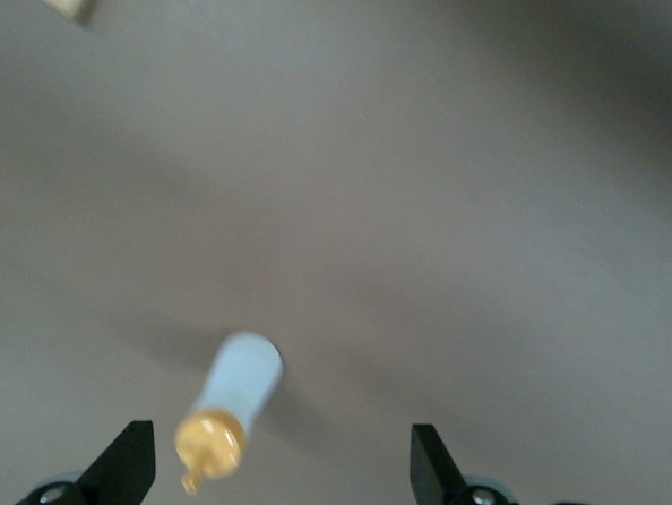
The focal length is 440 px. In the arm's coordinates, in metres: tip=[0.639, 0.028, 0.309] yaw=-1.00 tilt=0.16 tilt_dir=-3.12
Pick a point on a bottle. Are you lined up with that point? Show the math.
Bottle: pixel (213, 435)
Going straight down, the gripper lands at: (325, 258)
Offset right in the picture ~ -0.083 m
Offset up in the picture ~ -0.113 m
Picture right, in the arm's axes = (cos(yaw), sin(yaw)) = (cos(-1.00), sin(-1.00)) = (0.540, -0.841)
Picture up, in the arm's axes = (-sin(yaw), cos(yaw)) = (0.841, 0.540)
Move = offset right * picture right + offset up * picture up = -0.083 * (0.540, -0.841) + (-0.113) * (0.841, 0.540) = (-0.140, 0.009) m
New position = tip + move = (0.639, 0.028) + (-0.140, 0.009) = (0.499, 0.037) m
Distance to move = sqrt((-0.140)**2 + 0.009**2) = 0.140 m
Lined up (within 0.02 m)? 0.140 >= 0.02, so no
